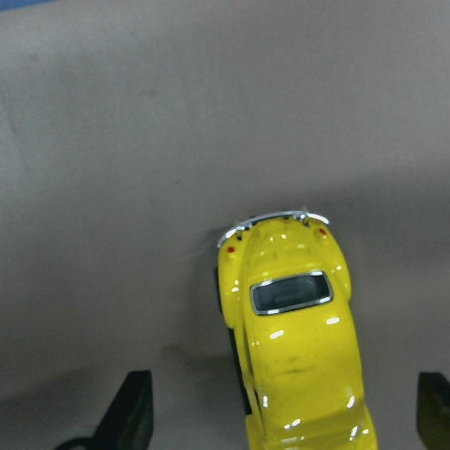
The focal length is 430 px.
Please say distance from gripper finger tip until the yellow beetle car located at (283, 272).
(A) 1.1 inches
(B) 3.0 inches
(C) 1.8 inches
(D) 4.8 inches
(C)

